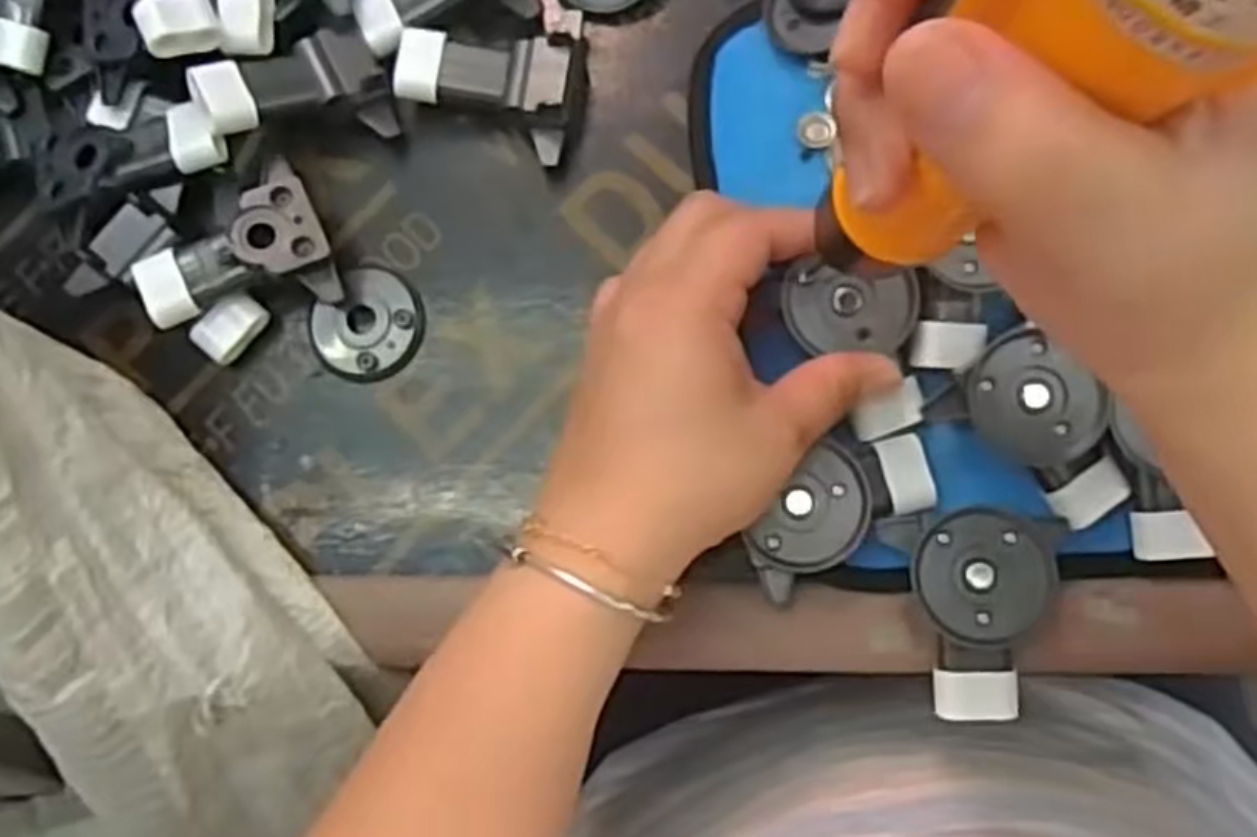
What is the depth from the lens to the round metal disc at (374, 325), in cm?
38.8
